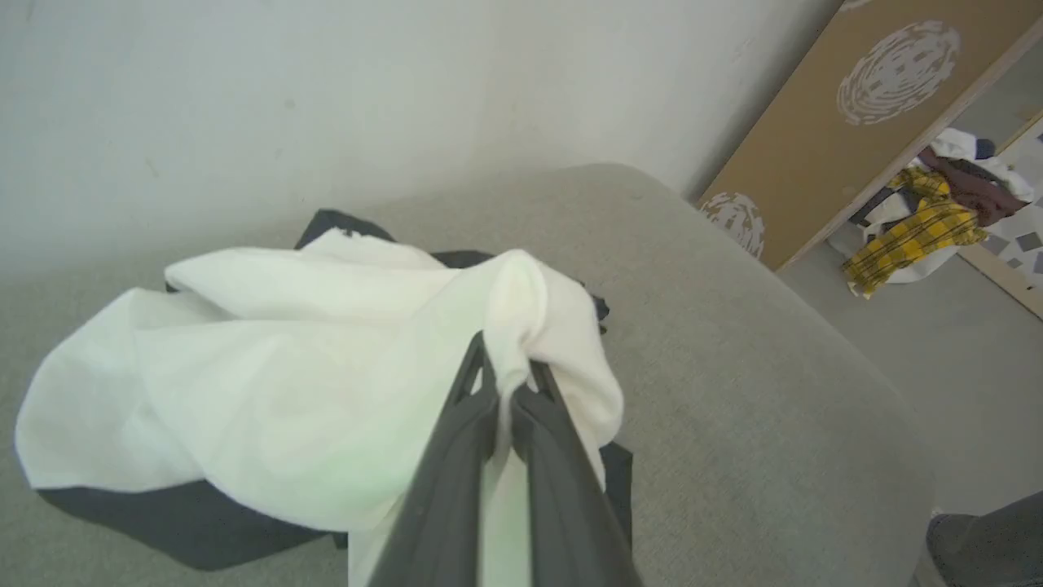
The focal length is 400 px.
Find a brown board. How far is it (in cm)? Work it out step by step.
Position in the image: (855, 121)
Opposite edges: (812, 48), (910, 143)
Apparent span = √((910 - 812)² + (143 - 48)²) = 136 px
Real span ≈ 24.6 cm
Depth = focal length × real span / apparent span = 400 × 24.6 / 136 = 72.4 cm
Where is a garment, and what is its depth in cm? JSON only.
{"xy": [286, 384], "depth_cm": 17.1}
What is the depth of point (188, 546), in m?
0.173
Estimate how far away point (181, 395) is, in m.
0.172
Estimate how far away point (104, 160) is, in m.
0.326
